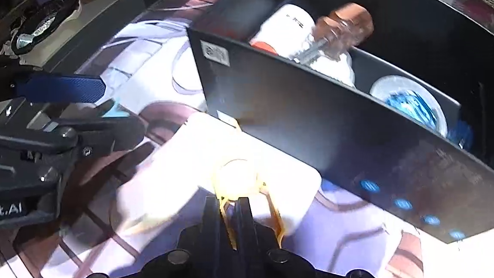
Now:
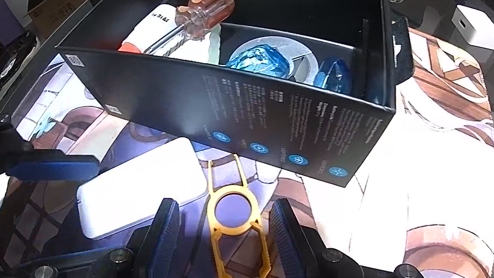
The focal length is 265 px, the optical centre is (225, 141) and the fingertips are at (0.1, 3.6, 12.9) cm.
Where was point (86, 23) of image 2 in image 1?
[218, 5]
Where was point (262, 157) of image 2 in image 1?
[395, 210]
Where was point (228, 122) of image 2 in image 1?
[381, 171]
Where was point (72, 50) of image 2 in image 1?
[213, 38]
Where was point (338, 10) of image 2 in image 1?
[461, 66]
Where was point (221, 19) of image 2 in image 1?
[357, 42]
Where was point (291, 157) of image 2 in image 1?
[427, 217]
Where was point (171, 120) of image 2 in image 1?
[303, 147]
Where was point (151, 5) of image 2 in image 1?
[277, 2]
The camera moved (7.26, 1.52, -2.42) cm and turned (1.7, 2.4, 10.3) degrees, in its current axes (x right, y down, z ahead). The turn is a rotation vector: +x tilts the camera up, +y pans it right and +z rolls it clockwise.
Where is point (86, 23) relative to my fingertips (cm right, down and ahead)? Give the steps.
Match in image 1: (218, 5)
Lens distortion: too large to triangulate
Depth by eye ≈ 14.1 cm
Right of the camera ≈ -9.0 cm
Down from the camera ≈ -7.6 cm
Offset = (right, down, depth) - fingertips = (-9.0, -7.6, 14.1) - (0.1, 3.6, 12.9) = (-9.1, -11.2, 1.2) cm
Between the fingers? no
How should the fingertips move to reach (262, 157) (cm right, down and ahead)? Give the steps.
Match in image 1: (395, 210)
Lens distortion: too large to triangulate
Depth by eye ≈ 14.4 cm
Right of the camera = (x - centre x) · depth / focal length = (262 - 225) · 14.4 / 265 = 2.0 cm
Down from the camera = (y - centre y) · depth / focal length = (157 - 141) · 14.4 / 265 = 0.9 cm
Offset = (right, down, depth) - fingertips = (2.0, 0.9, 14.4) - (0.1, 3.6, 12.9) = (1.9, -2.7, 1.5) cm
Between the fingers? no
